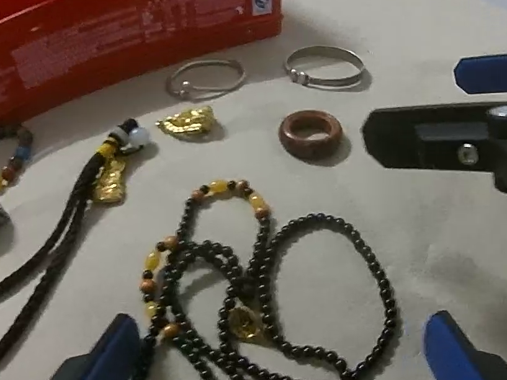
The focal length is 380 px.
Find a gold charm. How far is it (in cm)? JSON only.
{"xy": [197, 122], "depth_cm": 17.5}
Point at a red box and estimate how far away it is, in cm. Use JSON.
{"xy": [97, 15], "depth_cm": 18.1}
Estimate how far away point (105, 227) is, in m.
0.142
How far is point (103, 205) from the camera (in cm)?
15.0
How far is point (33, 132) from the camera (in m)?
0.187
